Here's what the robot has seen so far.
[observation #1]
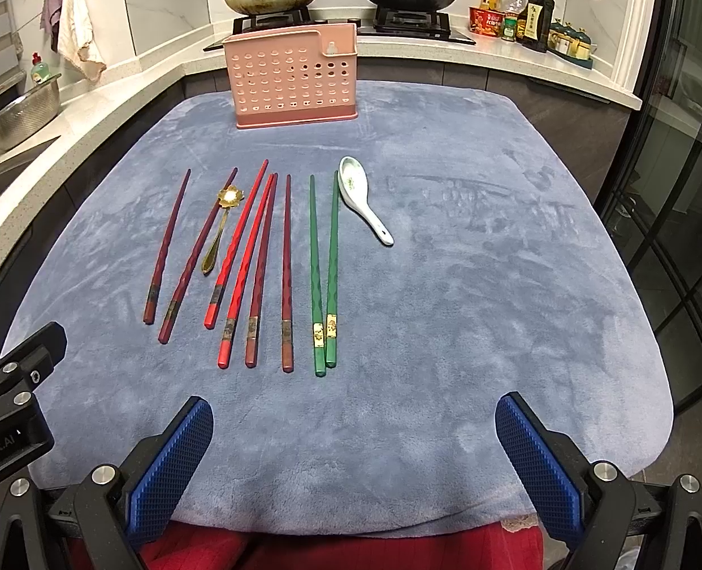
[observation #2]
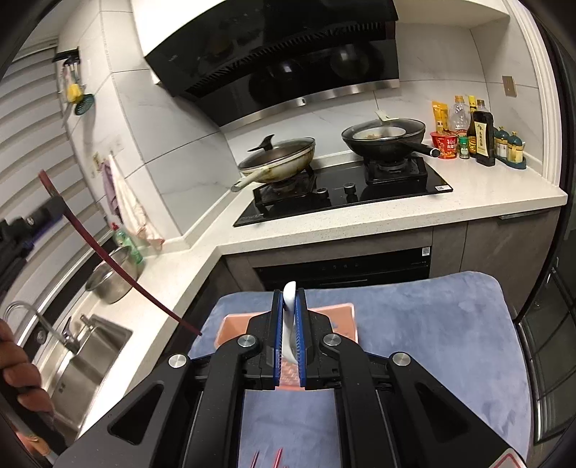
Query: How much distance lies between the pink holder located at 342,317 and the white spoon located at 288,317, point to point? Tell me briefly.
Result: 0.184 m or so.
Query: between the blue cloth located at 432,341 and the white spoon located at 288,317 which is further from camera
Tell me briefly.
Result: The blue cloth is deeper.
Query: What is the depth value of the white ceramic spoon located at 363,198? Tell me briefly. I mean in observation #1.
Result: Around 0.347 m.
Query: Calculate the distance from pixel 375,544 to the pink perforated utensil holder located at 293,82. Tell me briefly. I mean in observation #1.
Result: Roughly 0.527 m in a straight line.
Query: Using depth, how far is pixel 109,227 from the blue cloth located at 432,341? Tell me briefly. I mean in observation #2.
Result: My estimate is 1.282 m.
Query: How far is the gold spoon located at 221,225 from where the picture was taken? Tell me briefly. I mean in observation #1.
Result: Looks like 0.335 m.
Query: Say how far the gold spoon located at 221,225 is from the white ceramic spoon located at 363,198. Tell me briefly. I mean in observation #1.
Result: I get 0.147 m.
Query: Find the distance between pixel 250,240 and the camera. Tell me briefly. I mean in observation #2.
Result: Pixel 250,240 sits about 0.680 m away.
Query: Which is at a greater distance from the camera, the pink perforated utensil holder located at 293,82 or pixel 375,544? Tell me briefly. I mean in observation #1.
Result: That's the pink perforated utensil holder located at 293,82.
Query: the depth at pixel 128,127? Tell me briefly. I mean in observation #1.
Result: 0.560 m or so.
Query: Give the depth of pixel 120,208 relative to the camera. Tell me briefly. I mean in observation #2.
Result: Approximately 0.671 m.
